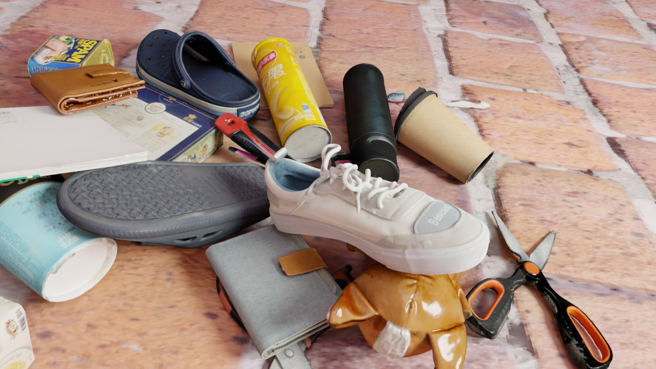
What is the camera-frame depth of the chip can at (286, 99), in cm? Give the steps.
Edges: (263, 39), (316, 159)
Actual span across the line of sight ≈ 19.5 cm
Span in pixels = √((316 − 263)² + (159 − 39)²) = 131 px
Focal length ≈ 470 px
Distance = focal length × actual span ÷ span in pixels = 470 × 19.5 ÷ 131 = 70.0 cm
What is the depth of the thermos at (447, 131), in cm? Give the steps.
Edges: (402, 106), (486, 162)
Actual span across the line of sight ≈ 14.7 cm
Span in pixels = √((486 − 402)² + (162 − 106)²) = 101 px
Distance = focal length × actual span ÷ span in pixels = 470 × 14.7 ÷ 101 = 68.4 cm
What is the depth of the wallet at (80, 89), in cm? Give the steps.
Edges: (42, 95), (143, 80)
Actual span across the line of sight ≈ 13.1 cm
Span in pixels = √((143 − 42)² + (95 − 80)²) = 102 px
Distance = focal length × actual span ÷ span in pixels = 470 × 13.1 ÷ 102 = 60.4 cm
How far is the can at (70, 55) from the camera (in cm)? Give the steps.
Edges: (28, 61), (112, 50)
Actual span across the line of sight ≈ 12.9 cm
Span in pixels = √((112 − 28)² + (61 − 50)²) = 85 px
Distance = focal length × actual span ÷ span in pixels = 470 × 12.9 ÷ 85 = 71.3 cm
